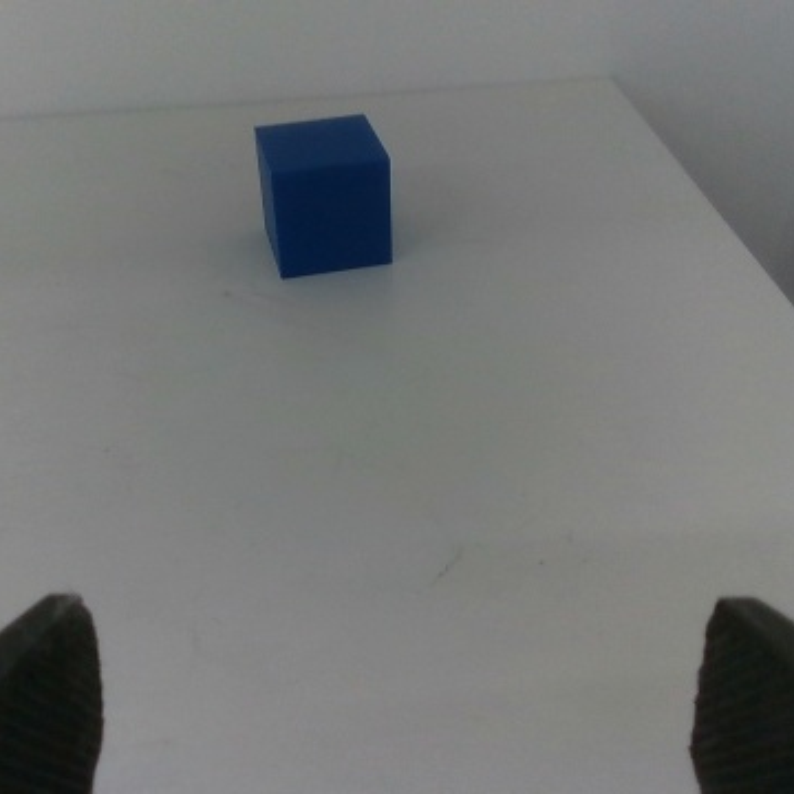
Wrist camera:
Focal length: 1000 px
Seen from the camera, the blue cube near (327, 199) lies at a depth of 43 cm.
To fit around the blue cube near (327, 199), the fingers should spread 6 cm.
